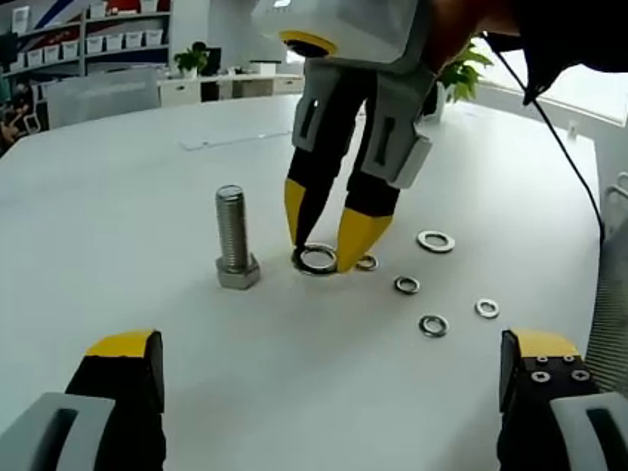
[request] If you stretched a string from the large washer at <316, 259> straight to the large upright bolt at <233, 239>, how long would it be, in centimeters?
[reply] 6.1 cm
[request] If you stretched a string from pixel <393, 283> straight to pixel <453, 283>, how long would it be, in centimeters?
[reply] 4.9 cm
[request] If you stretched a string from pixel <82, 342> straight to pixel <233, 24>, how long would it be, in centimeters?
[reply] 634.3 cm
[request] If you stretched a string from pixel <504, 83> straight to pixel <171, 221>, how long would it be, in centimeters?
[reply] 254.0 cm
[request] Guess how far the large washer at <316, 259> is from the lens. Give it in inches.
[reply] 8.7 in
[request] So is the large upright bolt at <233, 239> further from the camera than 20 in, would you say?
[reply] no
